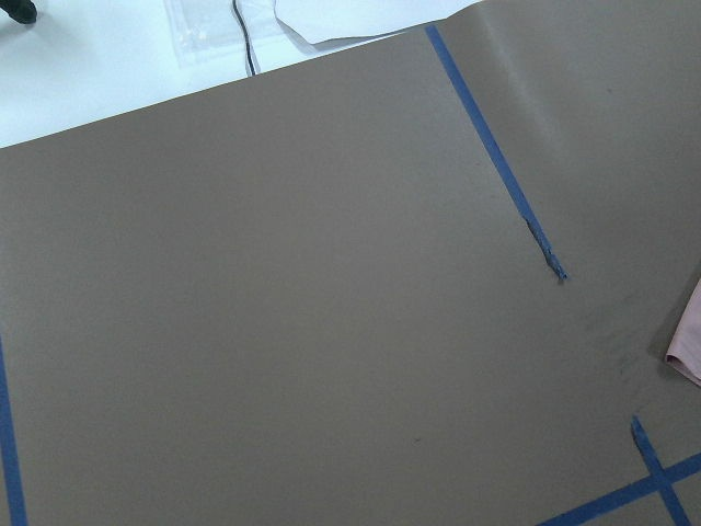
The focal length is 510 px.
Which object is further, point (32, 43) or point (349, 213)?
point (32, 43)

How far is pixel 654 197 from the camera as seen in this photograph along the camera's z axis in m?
0.41

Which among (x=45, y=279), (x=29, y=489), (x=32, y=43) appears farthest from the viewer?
(x=32, y=43)

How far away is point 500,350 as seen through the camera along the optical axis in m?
0.37

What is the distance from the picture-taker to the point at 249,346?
1.195 ft

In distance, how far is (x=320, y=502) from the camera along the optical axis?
1.091 feet

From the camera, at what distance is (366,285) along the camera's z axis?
14.96 inches

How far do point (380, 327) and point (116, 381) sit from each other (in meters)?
0.19

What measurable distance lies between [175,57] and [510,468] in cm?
53.0

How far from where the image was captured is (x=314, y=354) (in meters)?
0.36

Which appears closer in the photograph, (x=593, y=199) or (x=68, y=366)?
(x=68, y=366)

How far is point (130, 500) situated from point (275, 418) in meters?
0.11

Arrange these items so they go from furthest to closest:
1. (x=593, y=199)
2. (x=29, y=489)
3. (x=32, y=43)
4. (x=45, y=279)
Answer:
(x=32, y=43)
(x=593, y=199)
(x=45, y=279)
(x=29, y=489)

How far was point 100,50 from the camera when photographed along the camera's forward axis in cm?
57.1

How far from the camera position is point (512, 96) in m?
0.43

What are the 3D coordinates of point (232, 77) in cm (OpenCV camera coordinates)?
(-13.1, -20.8, 56.2)

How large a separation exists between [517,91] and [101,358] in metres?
0.39

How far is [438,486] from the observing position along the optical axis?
336 mm

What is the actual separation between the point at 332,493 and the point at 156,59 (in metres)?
0.49

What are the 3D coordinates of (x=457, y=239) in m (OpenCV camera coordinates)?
(0.082, -0.020, 0.393)

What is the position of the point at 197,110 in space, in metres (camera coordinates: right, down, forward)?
(-0.128, -0.131, 0.427)

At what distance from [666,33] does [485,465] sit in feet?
1.36

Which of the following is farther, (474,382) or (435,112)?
(435,112)
